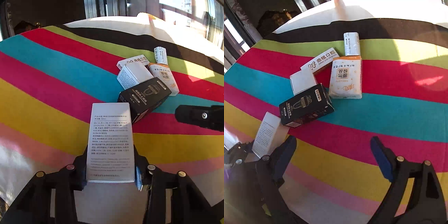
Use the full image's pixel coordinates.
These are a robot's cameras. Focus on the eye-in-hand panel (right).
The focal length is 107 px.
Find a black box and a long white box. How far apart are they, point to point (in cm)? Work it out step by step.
Black box: pixel (306, 107), depth ≈ 15.0 cm
Long white box: pixel (267, 134), depth ≈ 15.1 cm
Difference across the image ≈ 8.8 cm
Depth difference = 15.1 − 15.0 = 0.1 cm
Straight-line distance = √(difference across the image² + depth difference²) = √(8.8² + 0.1²) = 8.8 cm
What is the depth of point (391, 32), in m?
0.13
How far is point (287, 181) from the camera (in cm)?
13.1
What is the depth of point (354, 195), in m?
0.10
